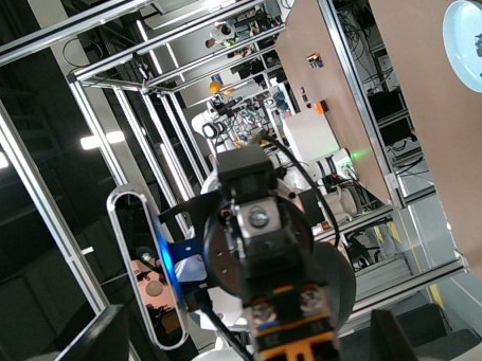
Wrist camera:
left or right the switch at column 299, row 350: right
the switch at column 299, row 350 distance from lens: 13.3 centimetres
